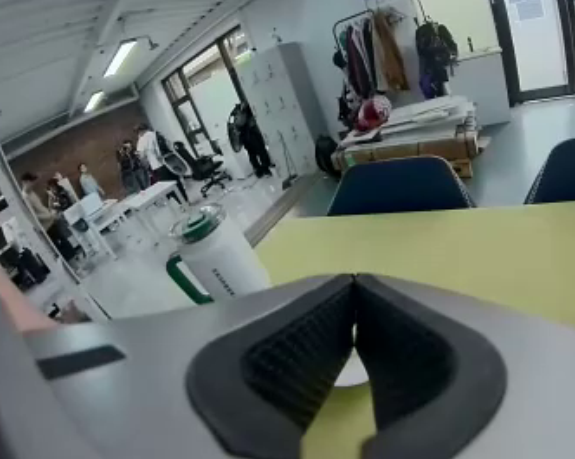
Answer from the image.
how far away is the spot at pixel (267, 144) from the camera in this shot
3873 mm
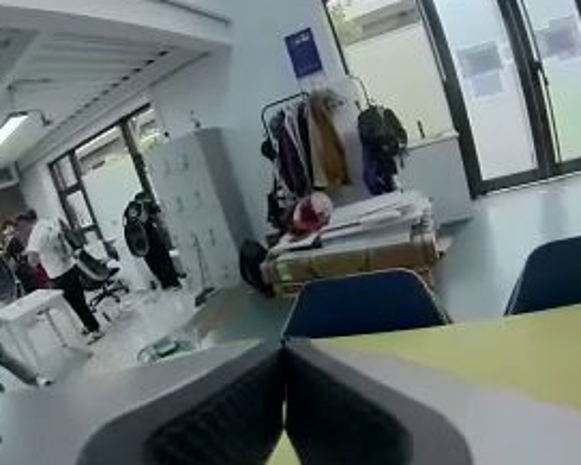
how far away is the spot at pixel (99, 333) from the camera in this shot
3538 mm
